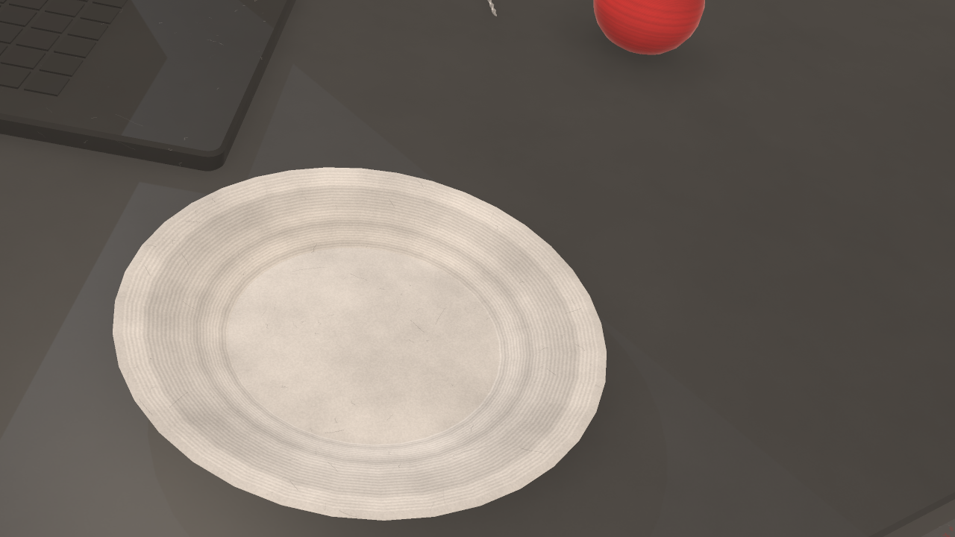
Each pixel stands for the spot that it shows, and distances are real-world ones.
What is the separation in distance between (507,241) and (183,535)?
0.20 m

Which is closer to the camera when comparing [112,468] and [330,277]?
[112,468]

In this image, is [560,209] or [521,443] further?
[560,209]

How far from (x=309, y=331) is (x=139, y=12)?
255 mm

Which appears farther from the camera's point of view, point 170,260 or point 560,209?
point 560,209

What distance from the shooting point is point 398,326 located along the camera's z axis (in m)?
0.42

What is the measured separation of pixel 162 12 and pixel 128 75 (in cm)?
7.0

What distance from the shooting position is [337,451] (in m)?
0.36

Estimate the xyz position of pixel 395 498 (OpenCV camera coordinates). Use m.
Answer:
(-0.028, 0.079, 0.341)

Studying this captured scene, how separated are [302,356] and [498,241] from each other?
0.366 feet

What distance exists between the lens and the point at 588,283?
1.543 ft

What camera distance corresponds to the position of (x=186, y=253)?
415 mm

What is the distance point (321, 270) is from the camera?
17.20 inches

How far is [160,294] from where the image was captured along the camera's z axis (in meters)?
0.39

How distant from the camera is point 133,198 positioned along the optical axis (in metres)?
0.46

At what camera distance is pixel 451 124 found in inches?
21.72

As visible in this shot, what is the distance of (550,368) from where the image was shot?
0.41 m

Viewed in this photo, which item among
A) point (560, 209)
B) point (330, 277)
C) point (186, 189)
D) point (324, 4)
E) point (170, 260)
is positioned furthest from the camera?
point (324, 4)

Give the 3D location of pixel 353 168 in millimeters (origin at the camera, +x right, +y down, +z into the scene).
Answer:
(-59, -48, 474)

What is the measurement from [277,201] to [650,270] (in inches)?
7.16

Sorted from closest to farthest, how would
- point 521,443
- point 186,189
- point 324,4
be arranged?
point 521,443 → point 186,189 → point 324,4

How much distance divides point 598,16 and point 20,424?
0.43m

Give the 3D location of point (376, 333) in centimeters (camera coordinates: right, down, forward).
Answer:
(-4.2, 2.7, 41.4)
